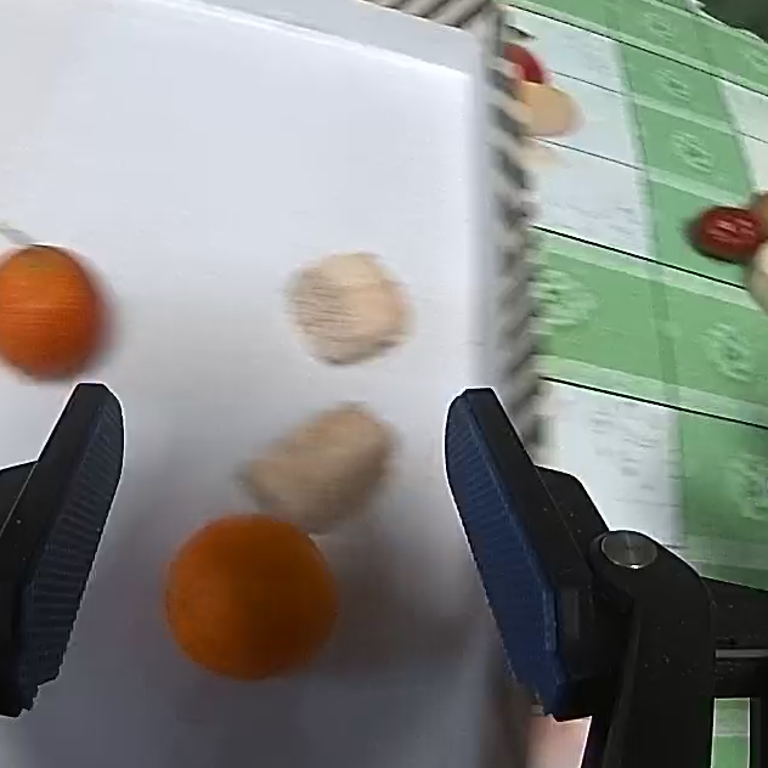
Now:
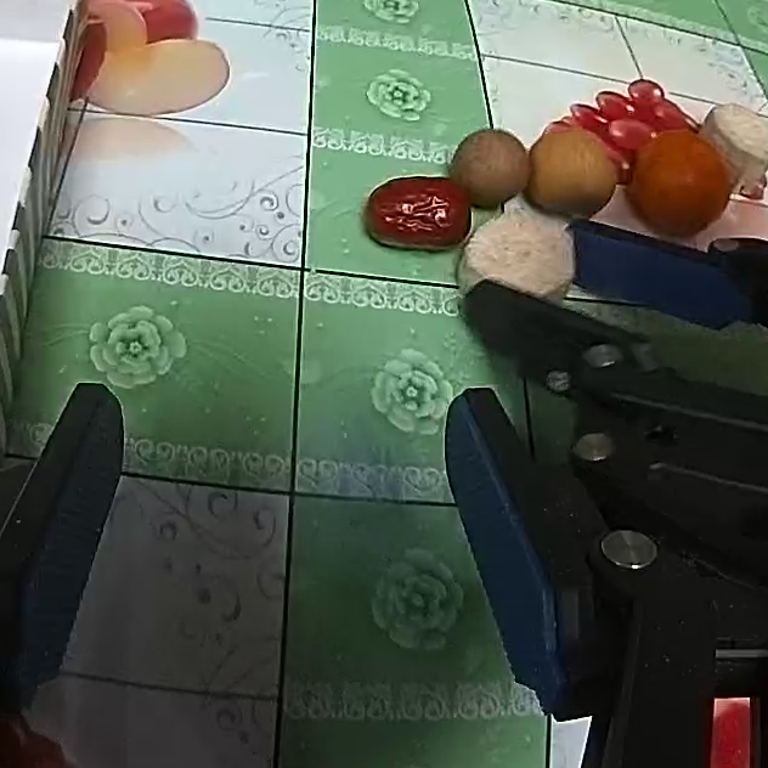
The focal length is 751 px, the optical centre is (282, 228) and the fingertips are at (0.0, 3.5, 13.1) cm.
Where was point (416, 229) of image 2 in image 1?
[729, 242]
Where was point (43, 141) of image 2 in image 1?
[483, 139]
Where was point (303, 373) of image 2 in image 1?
[666, 330]
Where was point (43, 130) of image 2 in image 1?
[483, 131]
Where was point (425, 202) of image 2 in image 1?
[737, 225]
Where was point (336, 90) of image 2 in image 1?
[651, 140]
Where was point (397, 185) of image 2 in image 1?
[716, 212]
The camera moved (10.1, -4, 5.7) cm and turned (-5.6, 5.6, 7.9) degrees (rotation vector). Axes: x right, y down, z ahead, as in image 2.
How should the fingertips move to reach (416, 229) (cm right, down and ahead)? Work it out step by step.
Same point in image 1: (729, 242)
Lens distortion: too large to triangulate
Depth ≈ 19.4 cm
Right of the camera = (x − centre x) × depth ÷ focal length = (416 − 282) × 19.4 ÷ 751 = 3.5 cm
Down from the camera = (y − centre y) × depth ÷ focal length = (229 − 228) × 19.4 ÷ 751 = 0.0 cm
From the fingertips = (right, down, depth) − fingertips = (3.5, 0.0, 19.4) − (0.0, 3.5, 13.1) = (3.5, -3.5, 6.3) cm
If I closed now, would that point be between the fingertips? no
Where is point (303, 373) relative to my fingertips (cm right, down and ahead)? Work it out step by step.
Same point in image 1: (666, 330)
Lens distortion: too large to triangulate
Depth ≈ 17.9 cm
Right of the camera = (x − centre x) × depth ÷ focal length = (303 − 282) × 17.9 ÷ 751 = 0.5 cm
Down from the camera = (y − centre y) × depth ÷ focal length = (373 − 228) × 17.9 ÷ 751 = 3.5 cm
From the fingertips = (right, down, depth) − fingertips = (0.5, 3.5, 17.9) − (0.0, 3.5, 13.1) = (0.5, 0.0, 4.8) cm
If I closed now, would that point be between the fingertips? no
